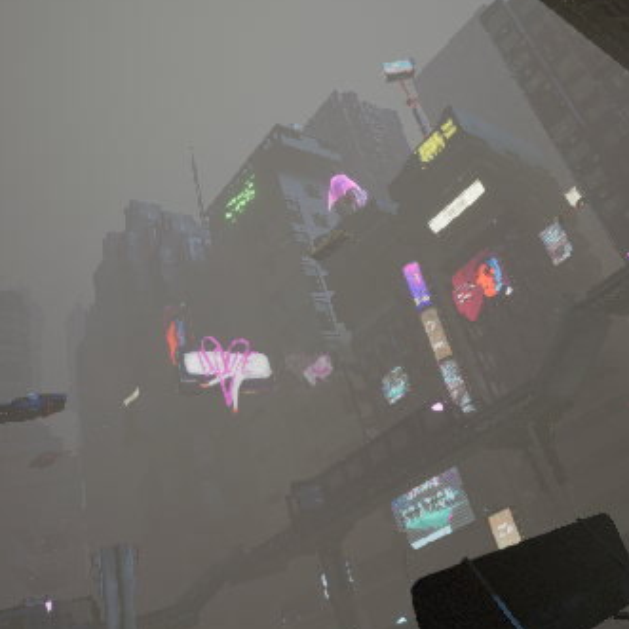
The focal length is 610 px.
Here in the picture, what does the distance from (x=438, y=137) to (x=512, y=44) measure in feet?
40.9

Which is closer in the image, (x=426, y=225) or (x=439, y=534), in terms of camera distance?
(x=439, y=534)

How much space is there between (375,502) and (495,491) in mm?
10783

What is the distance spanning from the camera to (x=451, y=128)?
201 ft

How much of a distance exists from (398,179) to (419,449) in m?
31.7

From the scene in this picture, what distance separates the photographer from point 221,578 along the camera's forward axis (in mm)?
62850

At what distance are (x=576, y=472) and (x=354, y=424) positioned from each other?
3312 centimetres

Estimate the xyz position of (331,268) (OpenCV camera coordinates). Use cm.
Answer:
(265, -611, 7765)

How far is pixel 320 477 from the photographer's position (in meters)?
58.3

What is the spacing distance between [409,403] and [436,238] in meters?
17.6

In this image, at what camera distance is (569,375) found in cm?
4114

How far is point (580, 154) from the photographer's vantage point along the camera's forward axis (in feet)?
158

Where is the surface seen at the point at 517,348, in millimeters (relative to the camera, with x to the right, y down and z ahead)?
(19030, 3072, 54870)

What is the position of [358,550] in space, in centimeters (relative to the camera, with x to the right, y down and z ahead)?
(587, 2665, 7499)

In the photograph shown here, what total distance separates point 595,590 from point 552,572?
5.05ft

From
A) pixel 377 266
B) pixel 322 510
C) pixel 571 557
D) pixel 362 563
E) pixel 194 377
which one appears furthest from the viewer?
pixel 194 377

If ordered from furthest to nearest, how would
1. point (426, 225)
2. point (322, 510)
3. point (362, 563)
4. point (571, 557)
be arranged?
point (362, 563) → point (426, 225) → point (322, 510) → point (571, 557)

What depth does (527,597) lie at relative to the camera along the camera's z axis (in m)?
13.0

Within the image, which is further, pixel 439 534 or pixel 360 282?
pixel 360 282

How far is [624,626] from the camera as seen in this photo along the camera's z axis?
34.6m

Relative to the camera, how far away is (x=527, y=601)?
13.0 meters

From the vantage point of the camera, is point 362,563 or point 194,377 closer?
point 362,563

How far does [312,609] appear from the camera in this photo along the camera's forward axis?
8107 centimetres
